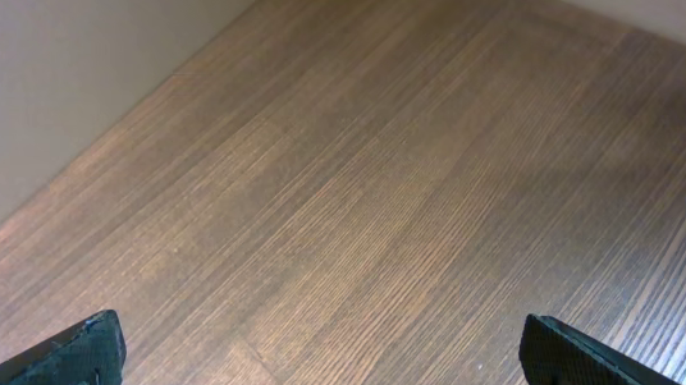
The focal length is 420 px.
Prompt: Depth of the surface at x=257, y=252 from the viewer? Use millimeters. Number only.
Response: 379

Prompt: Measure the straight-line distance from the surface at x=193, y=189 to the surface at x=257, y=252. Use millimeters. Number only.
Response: 102

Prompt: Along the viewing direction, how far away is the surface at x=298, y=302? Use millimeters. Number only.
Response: 354

